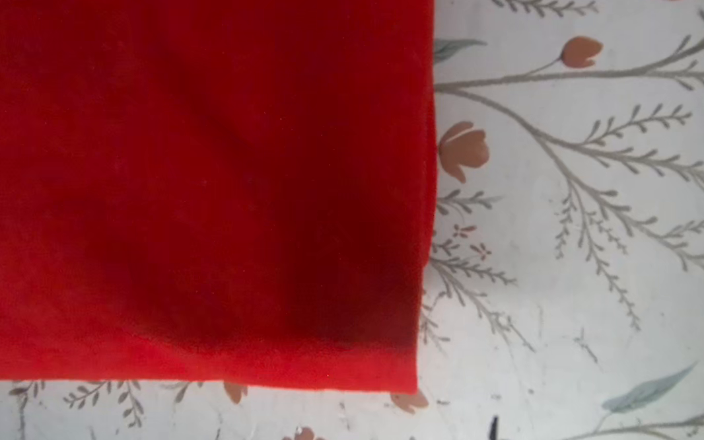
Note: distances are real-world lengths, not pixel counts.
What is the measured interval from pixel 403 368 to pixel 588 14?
0.110 metres

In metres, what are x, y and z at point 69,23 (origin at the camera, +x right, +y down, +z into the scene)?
(-0.084, -0.055, 0.133)

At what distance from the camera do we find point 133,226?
13.3 cm

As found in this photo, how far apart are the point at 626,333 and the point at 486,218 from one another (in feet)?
0.174

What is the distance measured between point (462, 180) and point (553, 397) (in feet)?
0.226

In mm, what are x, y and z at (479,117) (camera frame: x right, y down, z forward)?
(38, -28, 132)

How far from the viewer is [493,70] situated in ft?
0.427

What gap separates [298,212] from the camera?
0.128m

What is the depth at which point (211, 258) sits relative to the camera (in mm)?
132

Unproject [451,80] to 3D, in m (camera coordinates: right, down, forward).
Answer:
(0.030, -0.039, 0.132)

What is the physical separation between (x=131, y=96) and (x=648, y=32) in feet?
0.489

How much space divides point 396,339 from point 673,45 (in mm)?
111

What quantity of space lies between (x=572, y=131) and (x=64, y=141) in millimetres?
149

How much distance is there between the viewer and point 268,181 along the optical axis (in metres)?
0.129

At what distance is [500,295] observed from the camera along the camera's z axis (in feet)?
0.447

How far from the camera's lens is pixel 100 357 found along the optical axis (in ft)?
0.462

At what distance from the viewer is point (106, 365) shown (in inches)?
5.65

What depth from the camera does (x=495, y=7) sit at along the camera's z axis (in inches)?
5.05

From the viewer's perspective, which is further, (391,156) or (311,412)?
(311,412)
